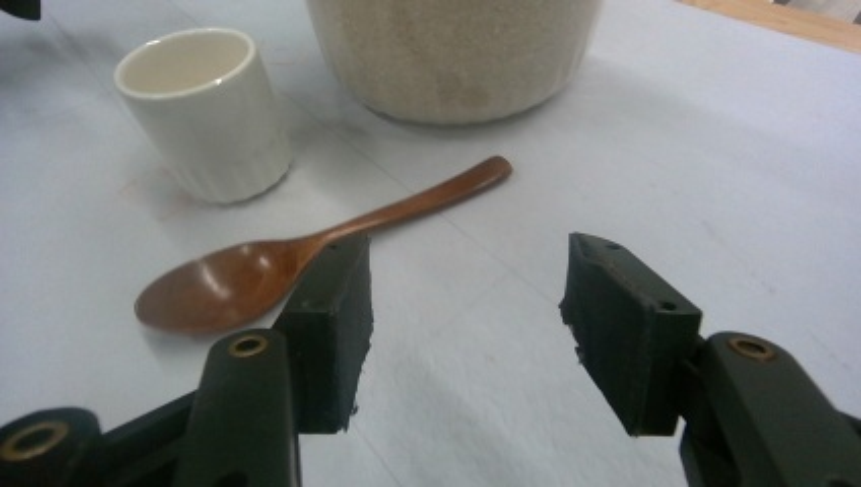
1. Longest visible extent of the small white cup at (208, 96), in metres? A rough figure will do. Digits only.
0.09
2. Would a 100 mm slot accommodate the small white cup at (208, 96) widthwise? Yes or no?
yes
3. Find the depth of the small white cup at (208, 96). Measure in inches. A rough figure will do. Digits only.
7
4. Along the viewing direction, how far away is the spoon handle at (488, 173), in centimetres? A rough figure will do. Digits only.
23
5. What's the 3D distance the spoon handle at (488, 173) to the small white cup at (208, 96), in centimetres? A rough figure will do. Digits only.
14
